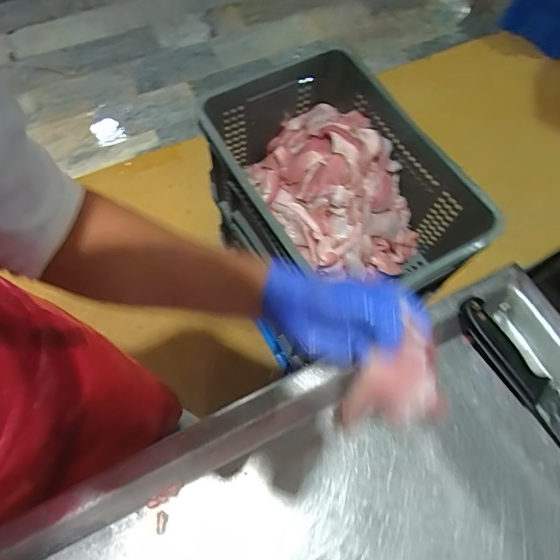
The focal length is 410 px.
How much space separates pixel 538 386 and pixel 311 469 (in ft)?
0.893

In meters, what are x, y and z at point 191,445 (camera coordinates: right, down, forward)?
(-0.094, 0.175, 0.434)

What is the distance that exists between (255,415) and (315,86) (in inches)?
29.06

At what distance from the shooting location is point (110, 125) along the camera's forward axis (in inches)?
65.69

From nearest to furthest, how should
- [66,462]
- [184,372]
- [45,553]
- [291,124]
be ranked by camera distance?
1. [45,553]
2. [66,462]
3. [291,124]
4. [184,372]

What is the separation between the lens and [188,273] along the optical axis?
0.345 metres

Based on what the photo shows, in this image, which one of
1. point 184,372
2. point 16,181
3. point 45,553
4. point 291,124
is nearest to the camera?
point 16,181

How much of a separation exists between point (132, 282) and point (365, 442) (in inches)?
12.07

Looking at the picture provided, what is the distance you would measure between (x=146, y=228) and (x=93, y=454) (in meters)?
0.505

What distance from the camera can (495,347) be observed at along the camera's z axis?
47.9cm

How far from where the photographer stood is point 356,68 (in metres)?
0.804

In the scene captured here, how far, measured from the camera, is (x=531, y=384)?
46.1 centimetres

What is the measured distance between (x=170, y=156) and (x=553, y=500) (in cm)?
158.1

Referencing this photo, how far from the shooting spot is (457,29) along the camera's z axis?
214.6 centimetres

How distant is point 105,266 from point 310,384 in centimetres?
25.5

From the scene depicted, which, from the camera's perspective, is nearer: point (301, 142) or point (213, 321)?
point (301, 142)

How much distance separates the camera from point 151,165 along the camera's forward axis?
1.659 meters

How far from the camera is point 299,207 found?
856 mm

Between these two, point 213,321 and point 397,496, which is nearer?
point 397,496

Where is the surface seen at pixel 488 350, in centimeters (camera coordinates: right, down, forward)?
(24.8, 8.4, 48.6)

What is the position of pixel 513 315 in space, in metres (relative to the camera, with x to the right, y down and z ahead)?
(0.293, 0.045, 0.515)

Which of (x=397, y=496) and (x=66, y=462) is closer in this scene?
(x=397, y=496)

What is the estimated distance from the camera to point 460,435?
0.465 metres
